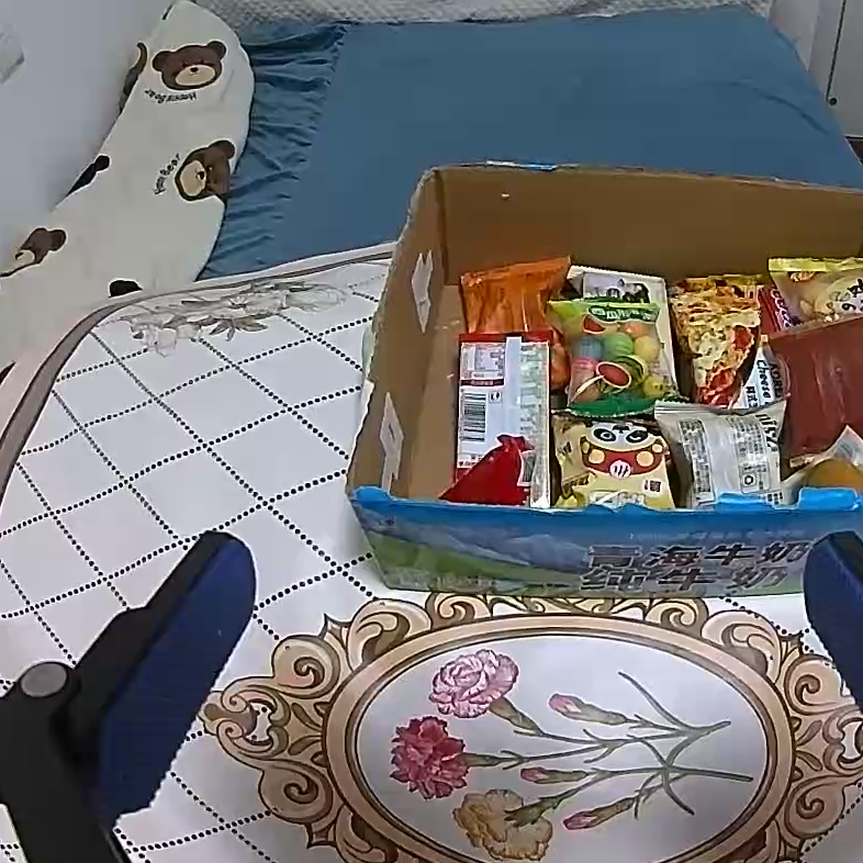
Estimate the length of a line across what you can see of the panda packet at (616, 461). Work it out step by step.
Actual span ~ 6.5 cm
Edge pixels: (554, 461), (669, 462)
Span in pixels = sqrt((669 - 554)**2 + (462 - 461)**2) = 115 px
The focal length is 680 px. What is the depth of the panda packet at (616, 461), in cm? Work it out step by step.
Distance from the camera = focal length * actual span / span in pixels = 680 * 6.5 / 115 = 38.4 cm
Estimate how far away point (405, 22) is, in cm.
149.8
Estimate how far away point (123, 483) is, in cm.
37.2
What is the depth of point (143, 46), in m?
1.21
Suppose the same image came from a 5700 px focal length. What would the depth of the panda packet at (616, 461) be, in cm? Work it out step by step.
Distance from the camera = focal length * actual span / span in pixels = 5700 * 6.5 / 115 = 322.2 cm
